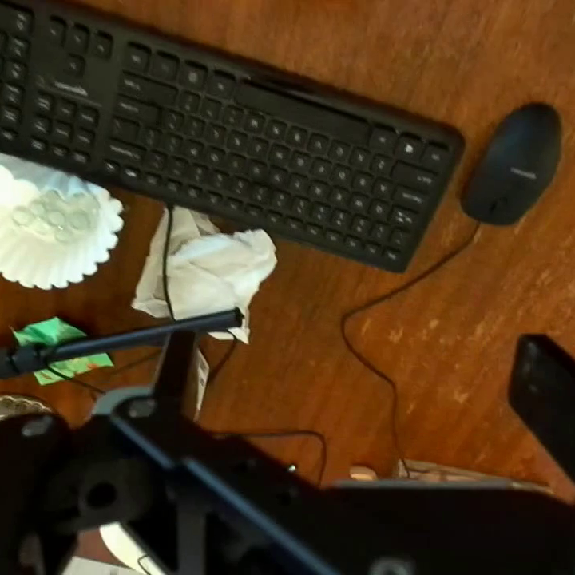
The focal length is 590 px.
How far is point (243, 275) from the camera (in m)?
0.565
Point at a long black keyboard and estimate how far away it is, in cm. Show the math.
Position in the image: (87, 94)
Endpoints: (157, 198), (205, 48)
Size in the image = √((205 − 157)² + (198 − 48)²) = 157 px
Physical size ≈ 13.3 cm
Distance = focal length × physical size / size in the image = 590 × 13.3 / 157 = 50.0 cm
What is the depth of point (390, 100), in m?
0.485
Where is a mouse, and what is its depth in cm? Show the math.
Position in the image: (513, 176)
Endpoints: (486, 148), (550, 182)
Size in the image = √((550 − 486)² + (182 − 148)²) = 72 px
Physical size ≈ 6.1 cm
Distance = focal length × physical size / size in the image = 590 × 6.1 / 72 = 50.0 cm
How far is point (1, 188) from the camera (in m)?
0.515
